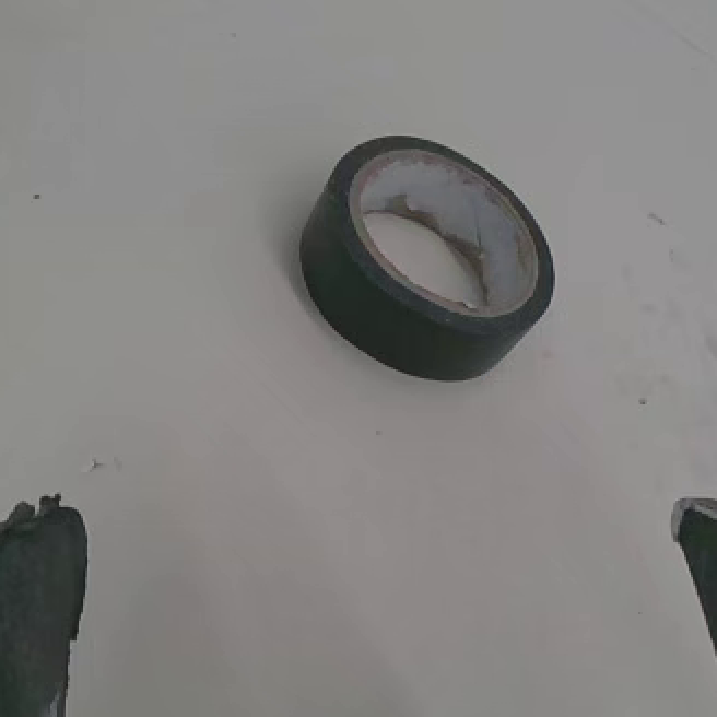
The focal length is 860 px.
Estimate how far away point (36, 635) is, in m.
0.083
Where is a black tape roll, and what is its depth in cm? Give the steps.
Location: (422, 333)
Edges: (316, 205), (539, 317)
Apparent span = √((539 − 316)² + (317 − 205)²) = 250 px
Physical span ≈ 5.0 cm
Distance = focal length × physical span ÷ apparent span = 860 × 5.0 ÷ 250 = 17.2 cm
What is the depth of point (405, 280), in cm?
16.5
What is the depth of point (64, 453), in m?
0.135
